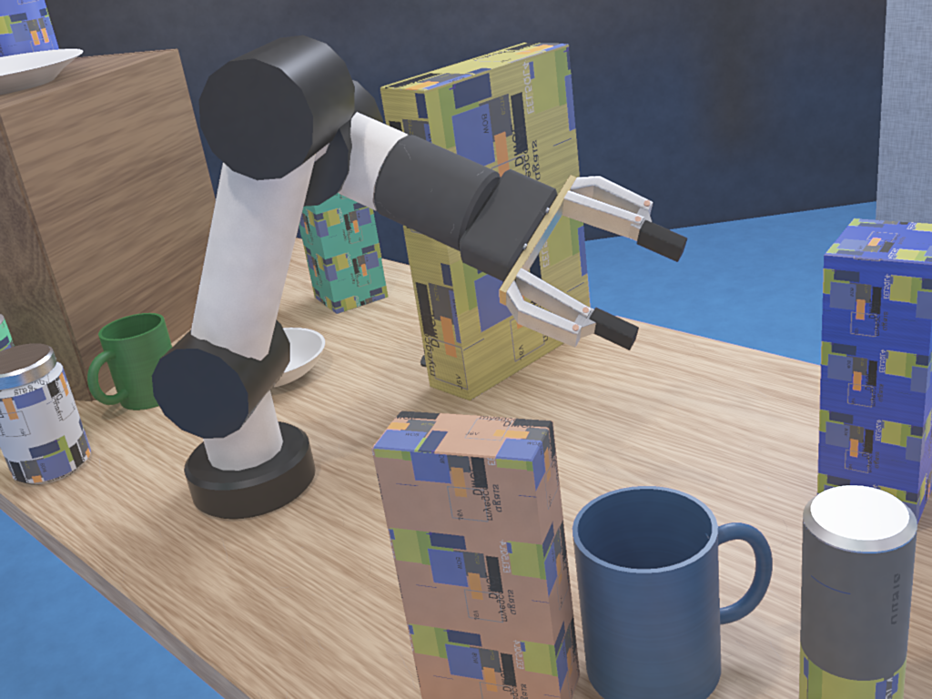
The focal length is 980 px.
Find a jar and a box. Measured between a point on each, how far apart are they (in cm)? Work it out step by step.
Jar: pixel (38, 417), depth: about 85.9 cm
Box: pixel (480, 554), depth: about 52.5 cm
Offset in the image plane: about 38.4 cm
Depth offset = 85.9 - 52.5 = 33.4 cm
Distance = sqrt(offset in the image plane^2 + depth offset^2) = sqrt(38.4^2 + 33.4^2) = 50.9 cm
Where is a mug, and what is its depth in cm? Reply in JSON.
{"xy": [661, 607], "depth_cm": 52.6}
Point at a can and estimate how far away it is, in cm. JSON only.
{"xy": [856, 594], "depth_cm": 47.9}
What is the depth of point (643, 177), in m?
3.313
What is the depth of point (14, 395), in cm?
84.4
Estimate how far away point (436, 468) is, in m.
0.508
